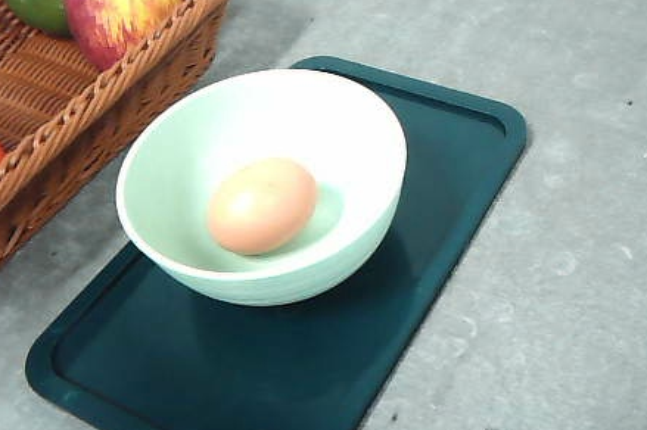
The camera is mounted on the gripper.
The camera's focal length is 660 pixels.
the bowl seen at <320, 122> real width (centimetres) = 13
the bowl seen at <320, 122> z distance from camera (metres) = 0.34
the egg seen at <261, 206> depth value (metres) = 0.33
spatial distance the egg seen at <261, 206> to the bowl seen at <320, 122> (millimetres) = 57
